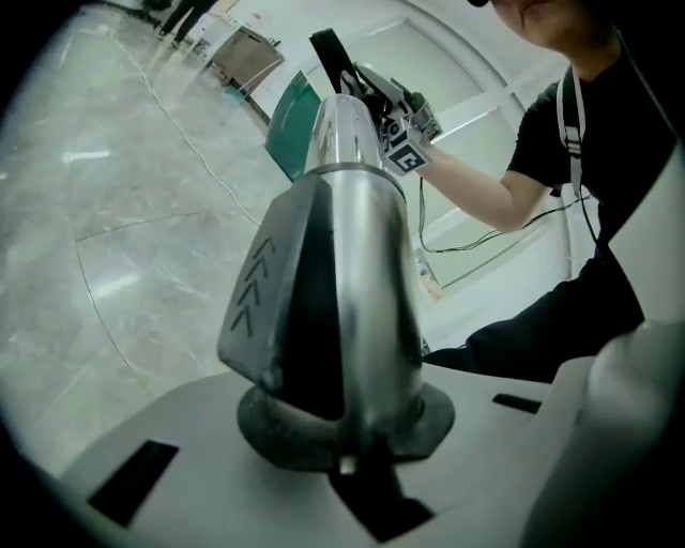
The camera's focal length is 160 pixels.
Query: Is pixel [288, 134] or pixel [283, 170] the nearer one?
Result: pixel [288, 134]
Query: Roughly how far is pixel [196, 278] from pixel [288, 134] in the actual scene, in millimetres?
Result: 1242 mm
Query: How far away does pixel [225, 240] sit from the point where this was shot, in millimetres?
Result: 450 mm
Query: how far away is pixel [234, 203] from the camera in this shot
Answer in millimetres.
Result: 553 mm
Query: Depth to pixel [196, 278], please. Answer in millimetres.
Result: 322 mm
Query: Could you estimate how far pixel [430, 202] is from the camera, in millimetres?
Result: 1732 mm
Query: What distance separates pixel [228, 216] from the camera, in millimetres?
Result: 498 mm
